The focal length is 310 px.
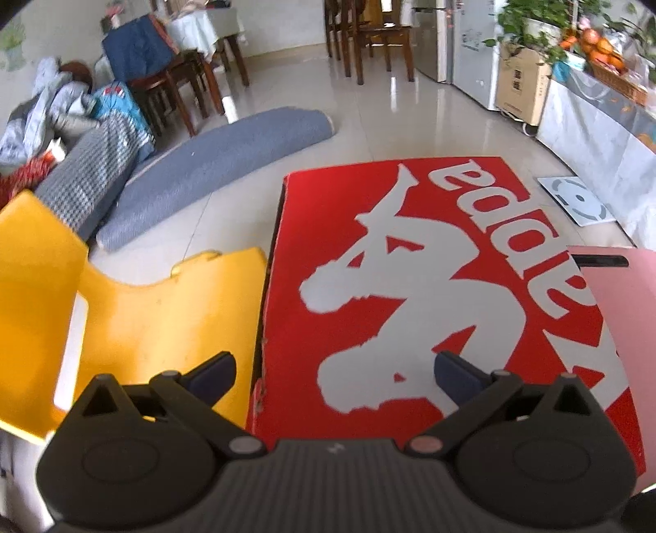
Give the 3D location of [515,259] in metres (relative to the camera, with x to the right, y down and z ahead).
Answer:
(0.134, -0.017, 0.199)

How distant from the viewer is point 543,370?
0.476ft

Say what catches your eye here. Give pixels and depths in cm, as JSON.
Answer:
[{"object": "yellow plastic chair seat", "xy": [164, 320], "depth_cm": 36.4}, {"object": "rolled grey-blue mat", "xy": [212, 164], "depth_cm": 98.1}, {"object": "white figure logo", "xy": [410, 287], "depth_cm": 20.0}]

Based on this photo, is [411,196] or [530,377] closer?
[530,377]

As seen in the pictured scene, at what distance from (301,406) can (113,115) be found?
1.568 metres

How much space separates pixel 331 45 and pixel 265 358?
11.237ft

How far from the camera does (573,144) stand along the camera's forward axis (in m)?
0.847

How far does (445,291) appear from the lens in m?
0.193

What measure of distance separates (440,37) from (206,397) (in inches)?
86.97

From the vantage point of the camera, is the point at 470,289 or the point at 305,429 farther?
the point at 470,289

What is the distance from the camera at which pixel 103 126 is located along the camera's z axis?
0.943 meters

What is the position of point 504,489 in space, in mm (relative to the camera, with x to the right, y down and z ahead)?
(31, 38, 41)

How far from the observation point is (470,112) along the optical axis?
4.279ft

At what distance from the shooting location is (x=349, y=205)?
0.858 ft

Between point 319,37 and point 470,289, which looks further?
point 319,37

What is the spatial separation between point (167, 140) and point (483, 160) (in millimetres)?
1943

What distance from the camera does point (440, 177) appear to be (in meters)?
0.272

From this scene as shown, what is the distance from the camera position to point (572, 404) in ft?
0.223
